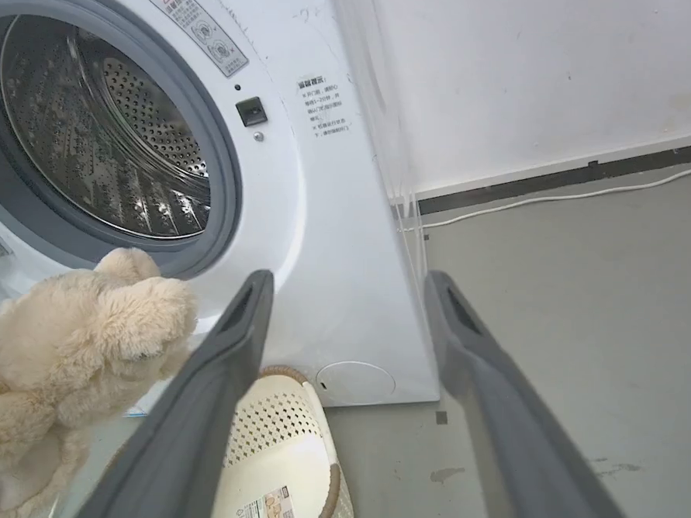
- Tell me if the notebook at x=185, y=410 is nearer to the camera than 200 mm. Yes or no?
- I can't spot any notebook.
